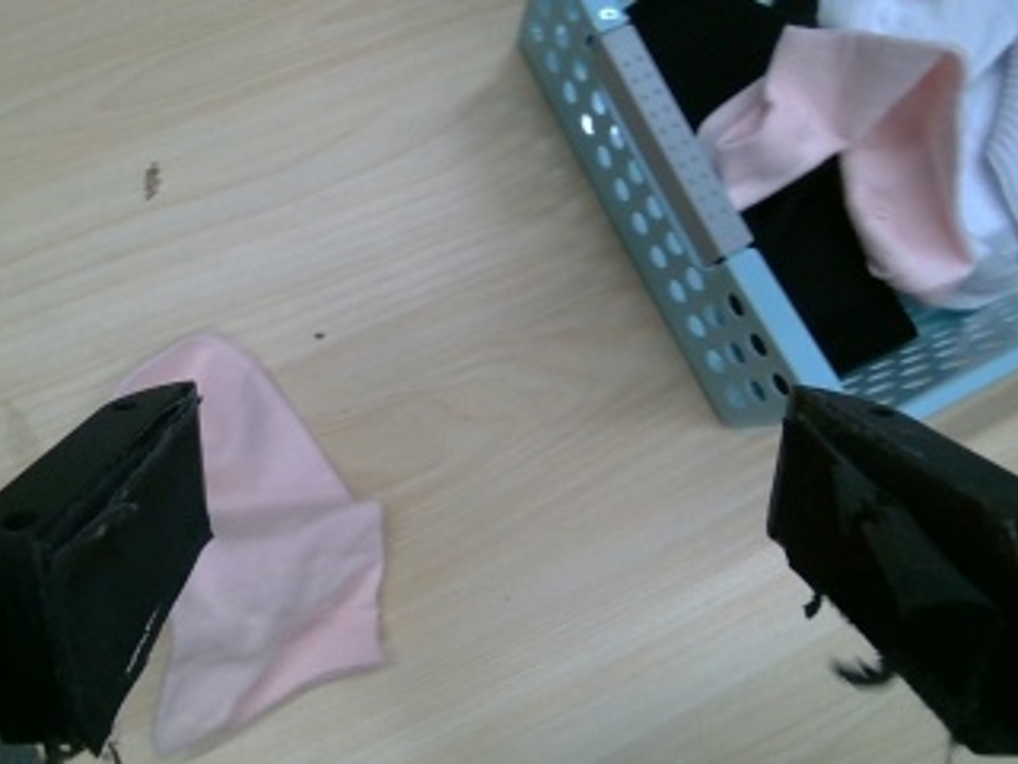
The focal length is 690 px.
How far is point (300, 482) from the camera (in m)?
0.264
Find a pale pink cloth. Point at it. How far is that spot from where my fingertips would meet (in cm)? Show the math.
Where the fingertips would meet: at (488, 421), depth: about 11.2 cm
Pale pink cloth: at (271, 587), depth: about 25.7 cm
Forward = object depth - fingertip depth = 25.7 - 11.2 = 14.5 cm
Right of the fingertips: about -6.7 cm
Down from the fingertips: about 7.1 cm
Distance = sqrt(forward^2 + right^2 + down^2) = sqrt(14.5^2 + (-6.7)^2 + 7.1^2) = 17.5 cm
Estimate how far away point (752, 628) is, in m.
0.269
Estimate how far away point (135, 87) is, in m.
0.284
